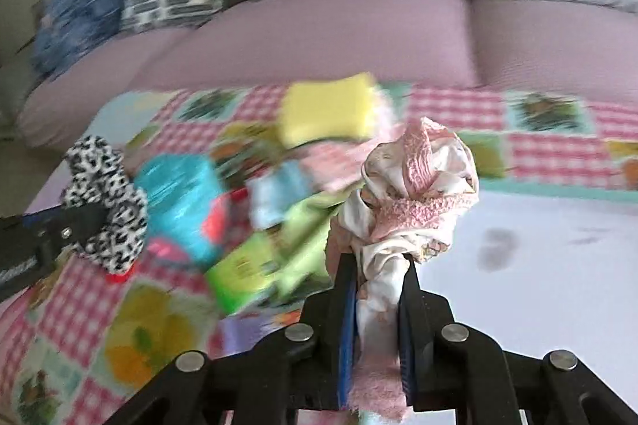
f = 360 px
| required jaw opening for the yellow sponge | 6.3 cm |
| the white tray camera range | 24.2 cm |
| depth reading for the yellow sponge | 34.9 cm |
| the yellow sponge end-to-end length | 10.6 cm |
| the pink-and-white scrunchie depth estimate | 11.8 cm |
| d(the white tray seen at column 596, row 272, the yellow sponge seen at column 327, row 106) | 29.3 cm |
